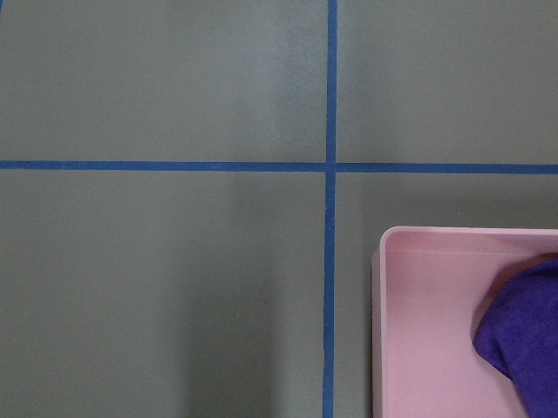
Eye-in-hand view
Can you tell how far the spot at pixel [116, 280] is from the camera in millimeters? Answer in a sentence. The spot at pixel [116, 280] is at a depth of 416 mm.
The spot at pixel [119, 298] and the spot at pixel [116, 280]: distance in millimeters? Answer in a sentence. The straight-line distance between the spot at pixel [119, 298] and the spot at pixel [116, 280] is 18 mm.
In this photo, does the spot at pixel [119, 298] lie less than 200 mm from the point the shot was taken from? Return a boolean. false
